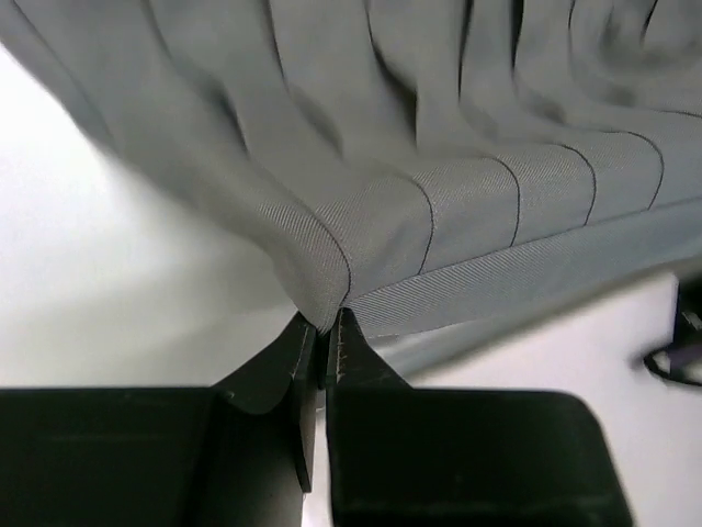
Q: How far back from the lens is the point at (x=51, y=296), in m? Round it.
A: About 0.22 m from the camera.
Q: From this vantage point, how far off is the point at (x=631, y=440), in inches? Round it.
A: About 18 in from the camera.
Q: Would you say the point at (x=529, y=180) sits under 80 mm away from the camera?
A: no
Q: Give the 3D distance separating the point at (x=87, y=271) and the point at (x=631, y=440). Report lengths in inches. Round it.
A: Around 21 in.
